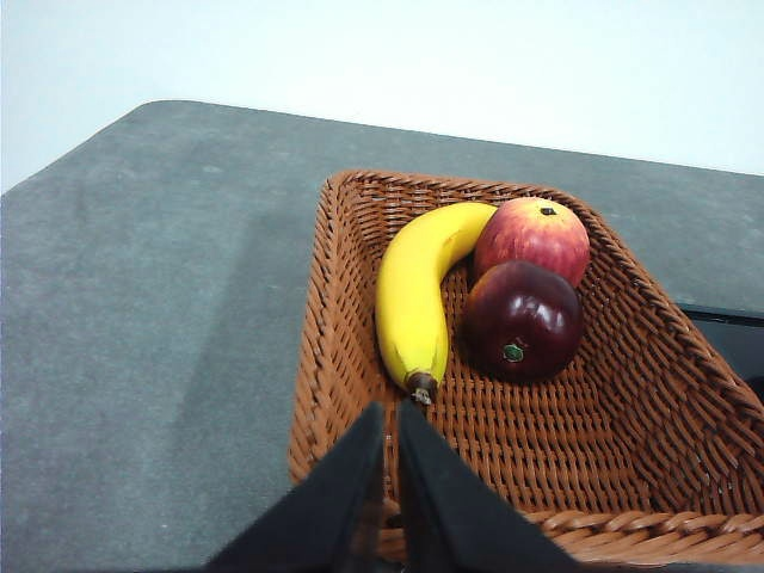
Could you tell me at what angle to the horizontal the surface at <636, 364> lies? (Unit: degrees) 66°.
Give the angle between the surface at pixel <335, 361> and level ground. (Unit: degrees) 65°.
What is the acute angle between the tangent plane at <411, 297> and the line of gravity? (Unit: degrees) 83°.
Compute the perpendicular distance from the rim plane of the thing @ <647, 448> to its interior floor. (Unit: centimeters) 5 centimeters.
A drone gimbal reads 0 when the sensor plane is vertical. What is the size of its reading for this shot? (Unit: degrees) 33°.
